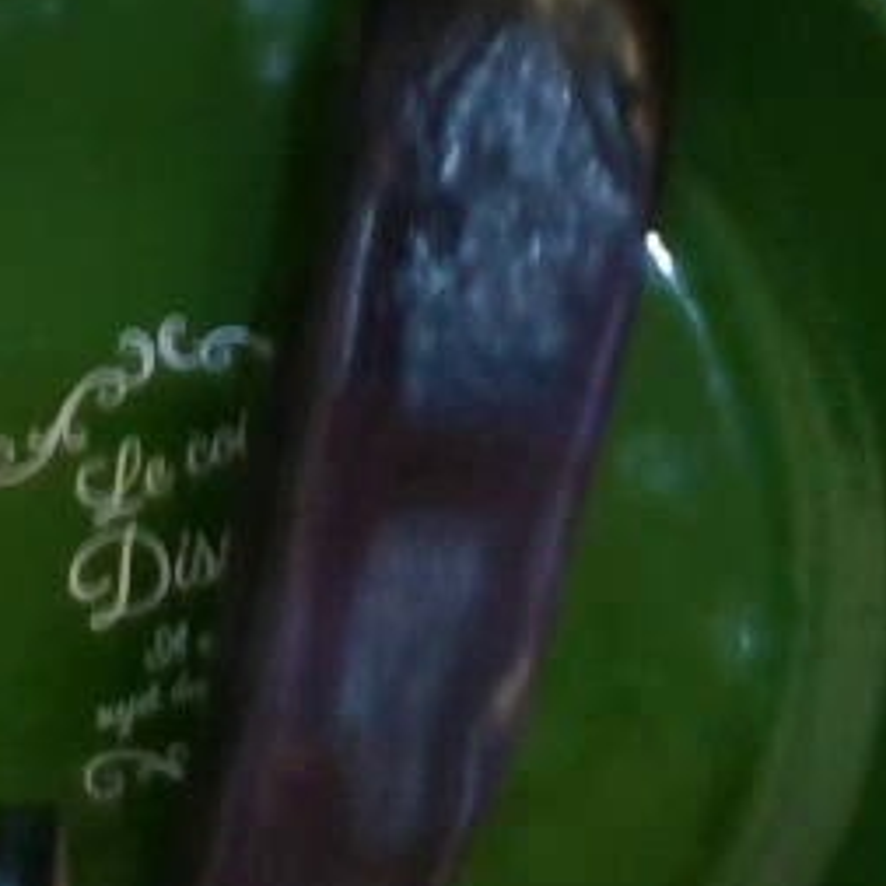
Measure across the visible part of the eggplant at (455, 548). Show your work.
True size ≈ 3.6 cm
Opposite edges: (272, 505), (565, 575)
Apparent size = √((565 - 272)² + (575 - 505)²) = 301 px
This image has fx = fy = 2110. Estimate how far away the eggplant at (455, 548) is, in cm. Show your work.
Depth = focal length · true size / apparent size = 2110 · 3.6 / 301 = 25.2 cm
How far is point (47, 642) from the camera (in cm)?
28.3
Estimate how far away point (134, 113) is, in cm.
28.0
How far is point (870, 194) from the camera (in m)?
0.27
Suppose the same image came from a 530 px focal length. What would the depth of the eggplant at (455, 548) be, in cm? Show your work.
Depth = focal length · true size / apparent size = 530 · 3.6 / 301 = 6.3 cm
